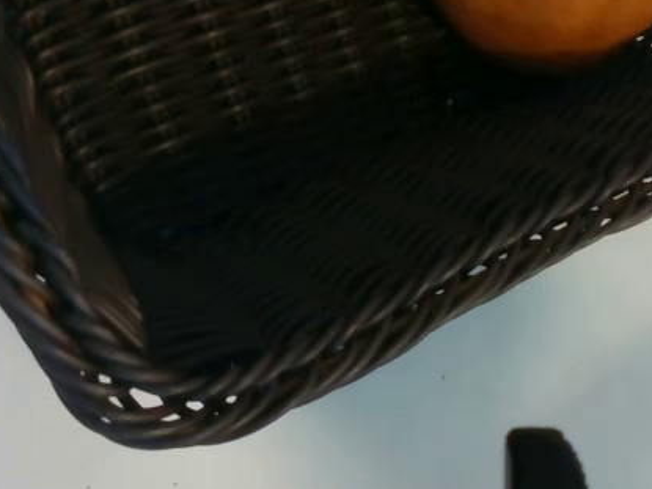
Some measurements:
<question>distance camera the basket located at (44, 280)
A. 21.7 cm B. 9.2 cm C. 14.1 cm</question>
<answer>C. 14.1 cm</answer>
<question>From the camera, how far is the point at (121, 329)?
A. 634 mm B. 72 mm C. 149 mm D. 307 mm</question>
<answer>C. 149 mm</answer>
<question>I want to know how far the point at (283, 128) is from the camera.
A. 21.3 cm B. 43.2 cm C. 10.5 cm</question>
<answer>A. 21.3 cm</answer>
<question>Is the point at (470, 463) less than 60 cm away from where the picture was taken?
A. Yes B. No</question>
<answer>A. Yes</answer>
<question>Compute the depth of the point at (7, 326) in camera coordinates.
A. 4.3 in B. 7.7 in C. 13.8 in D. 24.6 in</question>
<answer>B. 7.7 in</answer>
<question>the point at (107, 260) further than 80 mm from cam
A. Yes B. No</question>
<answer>A. Yes</answer>
